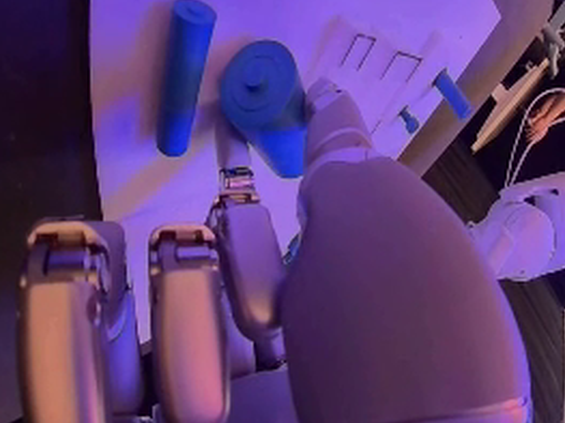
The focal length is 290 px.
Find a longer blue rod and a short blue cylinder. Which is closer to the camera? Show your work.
Longer blue rod: pixel (179, 76), depth ≈ 8.7 cm
Short blue cylinder: pixel (263, 91), depth ≈ 11.2 cm
Compare the depths: 8.7 < 11.2
Closer to the camera: longer blue rod
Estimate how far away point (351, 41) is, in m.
0.132
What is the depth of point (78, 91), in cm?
8.1
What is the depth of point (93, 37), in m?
0.070
